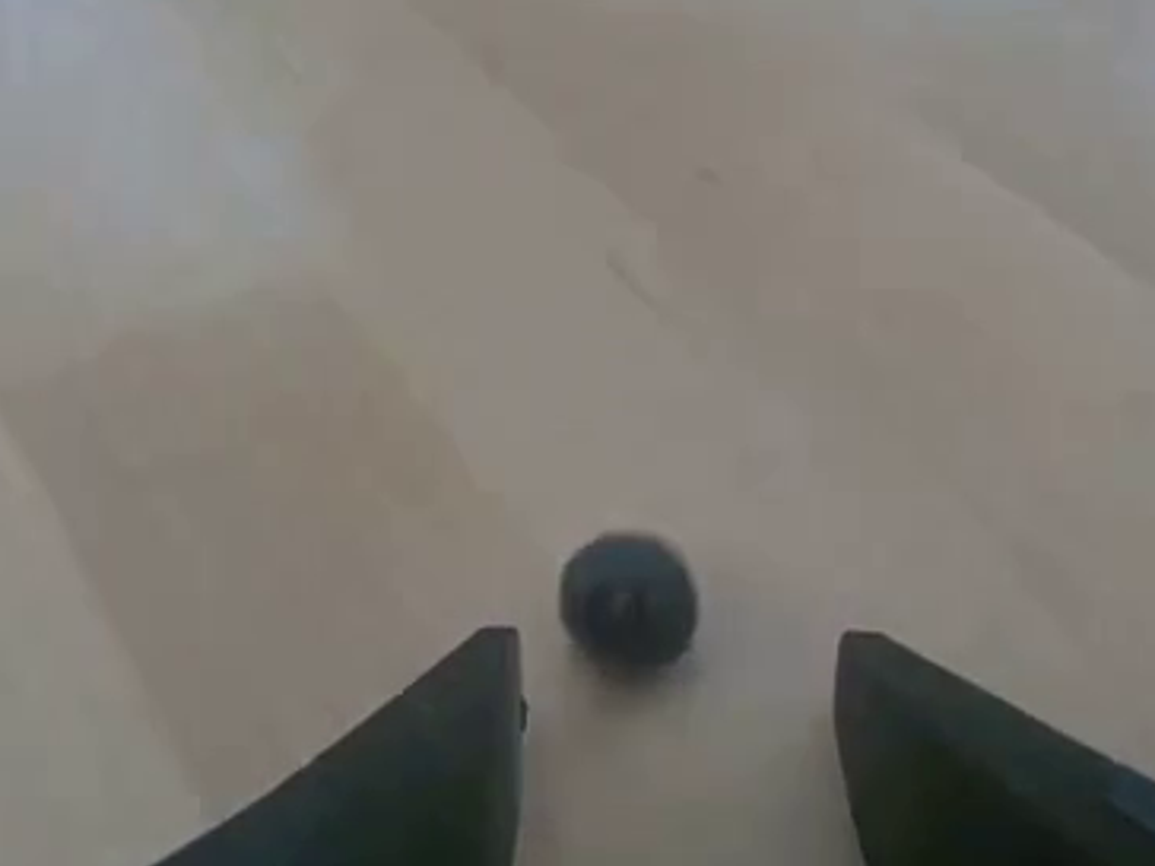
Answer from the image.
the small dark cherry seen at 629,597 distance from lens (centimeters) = 11.3
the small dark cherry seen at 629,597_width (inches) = 0.6
